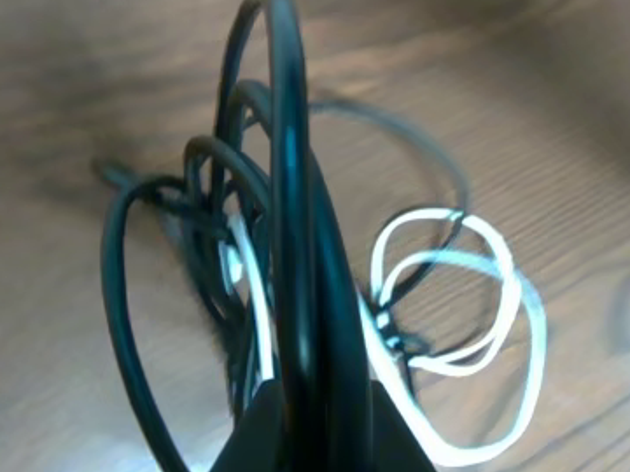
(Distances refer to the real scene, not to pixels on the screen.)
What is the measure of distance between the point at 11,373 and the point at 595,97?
0.399 metres

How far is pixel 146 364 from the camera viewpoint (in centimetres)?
27.1

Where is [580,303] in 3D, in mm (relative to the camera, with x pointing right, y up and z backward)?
(169, -43, -359)

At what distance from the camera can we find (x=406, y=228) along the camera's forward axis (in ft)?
1.081

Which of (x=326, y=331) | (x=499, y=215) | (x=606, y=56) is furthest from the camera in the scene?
(x=606, y=56)

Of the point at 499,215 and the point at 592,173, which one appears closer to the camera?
the point at 499,215

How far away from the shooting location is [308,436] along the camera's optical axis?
77 mm

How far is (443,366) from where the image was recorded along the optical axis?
1.051 feet

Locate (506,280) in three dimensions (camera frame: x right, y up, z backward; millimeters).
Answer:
(117, -27, -345)

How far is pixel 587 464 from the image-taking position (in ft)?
1.110

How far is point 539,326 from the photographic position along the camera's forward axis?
346 millimetres

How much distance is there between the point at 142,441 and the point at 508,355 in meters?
0.207

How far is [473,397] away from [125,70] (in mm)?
260

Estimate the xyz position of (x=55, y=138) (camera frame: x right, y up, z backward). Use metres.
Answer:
(-0.126, 0.047, -0.277)

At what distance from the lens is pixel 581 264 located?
0.366 m

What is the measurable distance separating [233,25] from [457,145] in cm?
15.2

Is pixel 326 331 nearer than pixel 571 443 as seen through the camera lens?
Yes

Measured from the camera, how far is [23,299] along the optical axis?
0.260m

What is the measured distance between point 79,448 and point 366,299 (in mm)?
156

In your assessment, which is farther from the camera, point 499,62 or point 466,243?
point 499,62

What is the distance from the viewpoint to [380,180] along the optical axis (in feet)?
1.081

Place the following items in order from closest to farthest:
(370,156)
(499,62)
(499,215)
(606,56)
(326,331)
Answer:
(326,331)
(370,156)
(499,215)
(499,62)
(606,56)

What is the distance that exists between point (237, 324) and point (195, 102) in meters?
0.120
